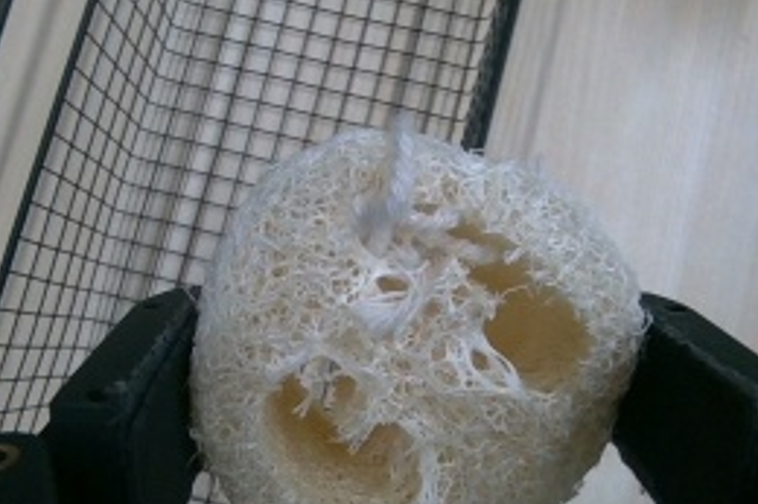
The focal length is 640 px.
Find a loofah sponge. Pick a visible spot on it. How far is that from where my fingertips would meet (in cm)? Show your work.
Where the fingertips would meet: at (404, 330), depth: about 11.4 cm
Loofah sponge: at (421, 327), depth: about 7.8 cm
Ahead = object depth - fingertip depth = 7.8 - 11.4 = -3.6 cm
Right of the fingertips: about -0.1 cm
Down from the fingertips: about -0.3 cm
Total distance = sqrt(ahead^2 + right^2 + down^2) = sqrt((-3.6)^2 + (-0.1)^2 + (-0.3)^2) = 3.6 cm
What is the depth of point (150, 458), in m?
0.073
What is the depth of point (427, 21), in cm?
30.0
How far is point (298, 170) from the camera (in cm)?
8.2
